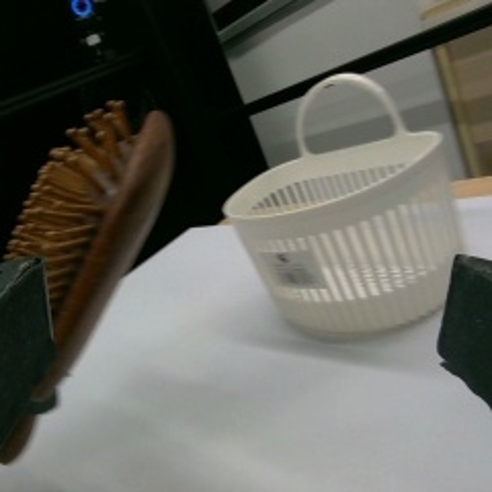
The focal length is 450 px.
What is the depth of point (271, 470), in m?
0.23
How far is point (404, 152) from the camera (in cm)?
31.2
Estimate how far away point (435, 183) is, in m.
0.27
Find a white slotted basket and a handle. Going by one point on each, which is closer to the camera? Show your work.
White slotted basket: at (345, 220), depth ≈ 25.7 cm
Handle: at (347, 78), depth ≈ 31.5 cm
Comparison: 25.7 < 31.5
Closer: white slotted basket
